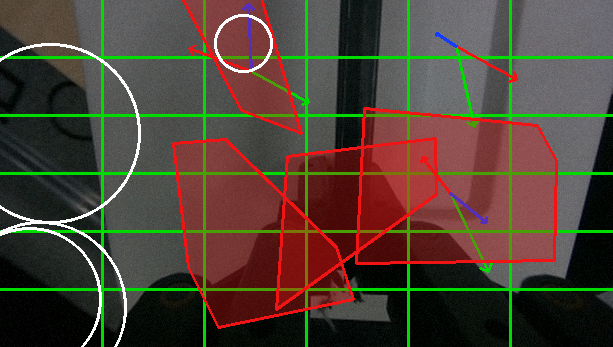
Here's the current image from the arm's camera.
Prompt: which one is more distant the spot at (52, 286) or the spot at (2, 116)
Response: spot at (52, 286)

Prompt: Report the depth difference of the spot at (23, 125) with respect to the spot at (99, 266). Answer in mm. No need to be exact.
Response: -137

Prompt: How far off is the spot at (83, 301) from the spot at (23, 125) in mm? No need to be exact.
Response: 600

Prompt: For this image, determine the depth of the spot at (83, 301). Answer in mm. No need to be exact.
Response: 1058

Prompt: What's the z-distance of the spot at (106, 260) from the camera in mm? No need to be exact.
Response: 1021

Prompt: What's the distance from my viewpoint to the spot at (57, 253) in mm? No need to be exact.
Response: 1005

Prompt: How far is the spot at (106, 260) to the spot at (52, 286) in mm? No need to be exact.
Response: 206

